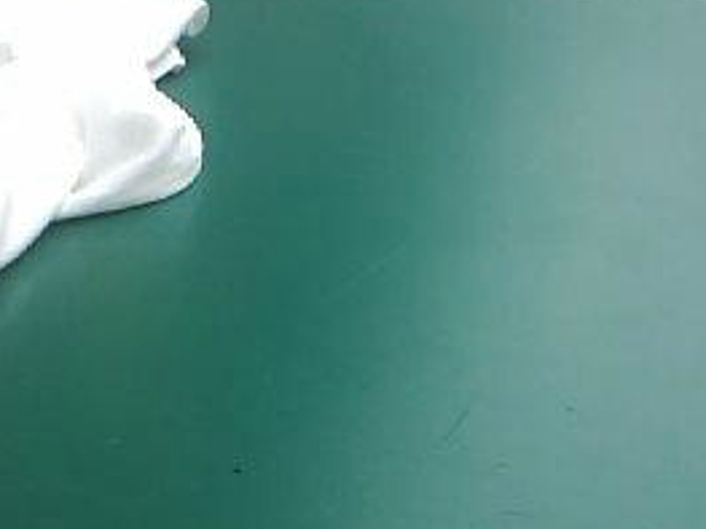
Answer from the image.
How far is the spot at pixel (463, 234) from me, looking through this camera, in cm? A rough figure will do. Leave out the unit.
53
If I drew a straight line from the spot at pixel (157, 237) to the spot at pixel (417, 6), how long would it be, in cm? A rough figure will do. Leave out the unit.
27
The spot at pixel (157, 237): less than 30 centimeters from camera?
no
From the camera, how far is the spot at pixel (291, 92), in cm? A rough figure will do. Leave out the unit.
64
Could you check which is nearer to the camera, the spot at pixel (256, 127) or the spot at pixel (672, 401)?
spot at pixel (672, 401)
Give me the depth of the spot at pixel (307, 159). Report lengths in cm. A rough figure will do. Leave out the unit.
58
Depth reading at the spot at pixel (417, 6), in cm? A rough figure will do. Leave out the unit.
73
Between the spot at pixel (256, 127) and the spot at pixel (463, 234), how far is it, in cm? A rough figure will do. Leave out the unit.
12
